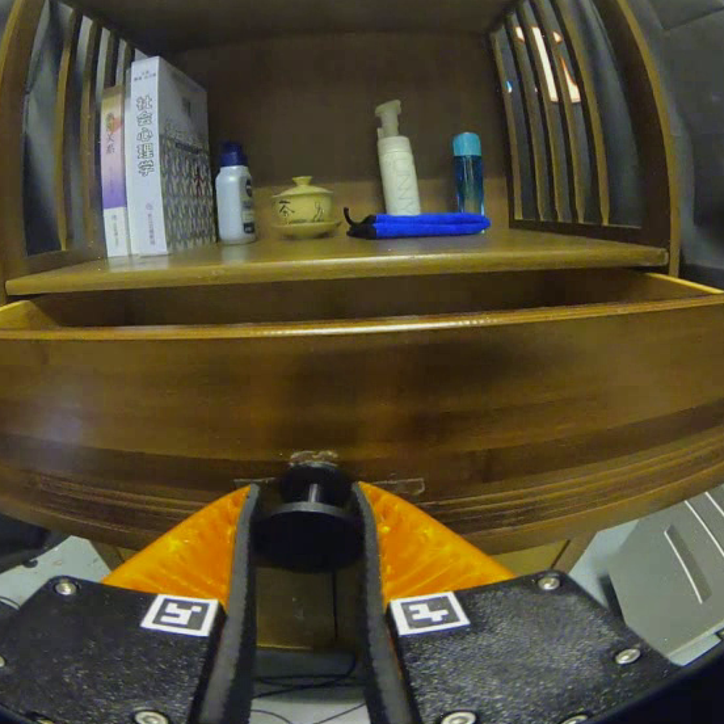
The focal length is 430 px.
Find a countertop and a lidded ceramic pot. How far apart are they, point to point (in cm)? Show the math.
Countertop: pixel (331, 257), depth: about 29.8 cm
Lidded ceramic pot: pixel (304, 209), depth: about 49.5 cm
Gap in the image plane: about 9.6 cm
Depth gap = 49.5 - 29.8 = 19.7 cm
Total distance = sqrt(gap in the image plane^2 + depth gap^2) = sqrt(9.6^2 + 19.7^2) = 21.9 cm
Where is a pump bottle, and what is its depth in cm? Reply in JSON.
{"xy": [398, 161], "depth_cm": 51.1}
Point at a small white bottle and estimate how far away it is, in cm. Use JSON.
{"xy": [235, 198], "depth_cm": 48.3}
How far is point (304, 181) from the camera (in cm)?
51.6
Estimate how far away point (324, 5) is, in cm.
44.8
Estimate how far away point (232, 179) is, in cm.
47.7
